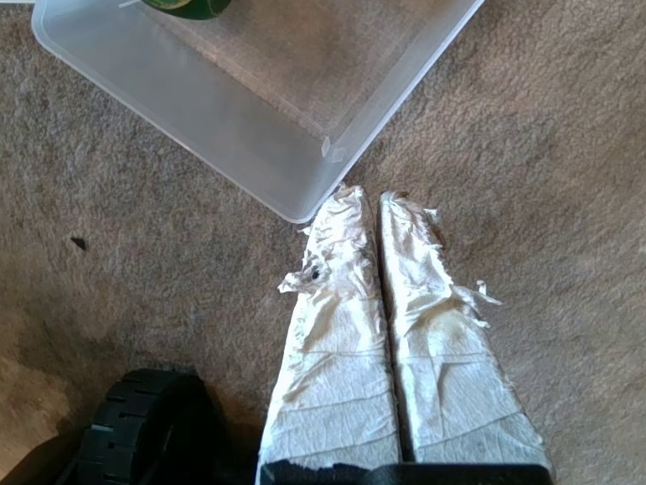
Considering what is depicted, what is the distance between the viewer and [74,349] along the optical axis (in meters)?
0.581

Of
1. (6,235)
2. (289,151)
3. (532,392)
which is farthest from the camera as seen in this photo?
(6,235)

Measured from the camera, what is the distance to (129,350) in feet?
1.821

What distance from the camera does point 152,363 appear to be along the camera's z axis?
1.827 ft

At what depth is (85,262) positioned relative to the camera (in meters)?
0.500

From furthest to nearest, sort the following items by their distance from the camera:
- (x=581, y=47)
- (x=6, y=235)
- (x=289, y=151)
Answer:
(x=6, y=235) > (x=289, y=151) > (x=581, y=47)

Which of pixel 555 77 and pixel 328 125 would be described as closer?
pixel 555 77

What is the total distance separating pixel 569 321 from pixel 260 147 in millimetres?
253

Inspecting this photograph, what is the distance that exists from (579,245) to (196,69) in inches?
11.03

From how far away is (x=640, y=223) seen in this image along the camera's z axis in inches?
13.24

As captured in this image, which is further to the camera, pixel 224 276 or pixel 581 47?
pixel 224 276

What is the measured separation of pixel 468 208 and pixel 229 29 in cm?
19.5

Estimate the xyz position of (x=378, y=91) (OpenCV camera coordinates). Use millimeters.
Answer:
(34, -95, 337)

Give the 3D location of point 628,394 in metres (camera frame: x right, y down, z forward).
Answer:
(0.233, 0.116, 0.407)

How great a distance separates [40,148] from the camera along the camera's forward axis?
0.439 meters

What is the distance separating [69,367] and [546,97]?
558mm

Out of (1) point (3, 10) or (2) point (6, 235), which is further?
(2) point (6, 235)

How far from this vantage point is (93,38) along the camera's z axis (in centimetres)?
30.9

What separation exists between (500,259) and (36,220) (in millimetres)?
401

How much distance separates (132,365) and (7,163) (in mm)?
237

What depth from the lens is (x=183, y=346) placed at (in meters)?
0.526

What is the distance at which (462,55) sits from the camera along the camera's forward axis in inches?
12.35

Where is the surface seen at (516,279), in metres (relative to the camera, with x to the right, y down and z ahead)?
(0.137, 0.026, 0.382)
